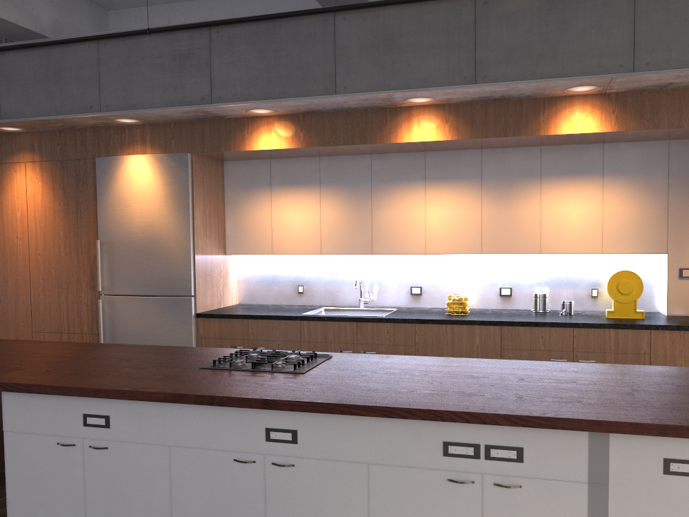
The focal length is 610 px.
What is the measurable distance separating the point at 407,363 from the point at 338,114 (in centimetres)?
232

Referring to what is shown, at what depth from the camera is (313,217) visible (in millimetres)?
5641

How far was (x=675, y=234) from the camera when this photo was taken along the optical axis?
15.5 ft

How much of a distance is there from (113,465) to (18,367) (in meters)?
0.91

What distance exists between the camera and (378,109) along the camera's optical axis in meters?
4.87

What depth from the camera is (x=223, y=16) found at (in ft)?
19.2

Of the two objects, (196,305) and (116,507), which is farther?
(196,305)

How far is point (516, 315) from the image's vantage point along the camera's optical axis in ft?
16.1

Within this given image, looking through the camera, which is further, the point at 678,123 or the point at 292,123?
the point at 292,123

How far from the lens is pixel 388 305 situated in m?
5.70

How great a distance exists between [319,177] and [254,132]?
29.4 inches

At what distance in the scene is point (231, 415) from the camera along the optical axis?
9.77 feet

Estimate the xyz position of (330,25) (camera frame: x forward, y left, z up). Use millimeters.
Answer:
(4446, 99, 1680)

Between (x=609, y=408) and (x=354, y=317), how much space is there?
8.78 feet

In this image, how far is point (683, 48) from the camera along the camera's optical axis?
148 inches

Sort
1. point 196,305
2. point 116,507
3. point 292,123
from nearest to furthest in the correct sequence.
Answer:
point 116,507 → point 292,123 → point 196,305

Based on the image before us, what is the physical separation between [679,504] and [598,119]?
113 inches

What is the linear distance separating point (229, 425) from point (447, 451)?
1.06 metres

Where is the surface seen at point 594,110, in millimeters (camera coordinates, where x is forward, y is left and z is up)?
(4387, -1812, 1077)

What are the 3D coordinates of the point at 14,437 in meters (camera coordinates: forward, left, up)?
(3.38, 1.79, -0.97)

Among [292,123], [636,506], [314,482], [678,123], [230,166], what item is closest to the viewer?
[636,506]

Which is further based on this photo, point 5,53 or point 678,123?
point 5,53

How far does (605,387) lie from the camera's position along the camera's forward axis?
2.87 meters
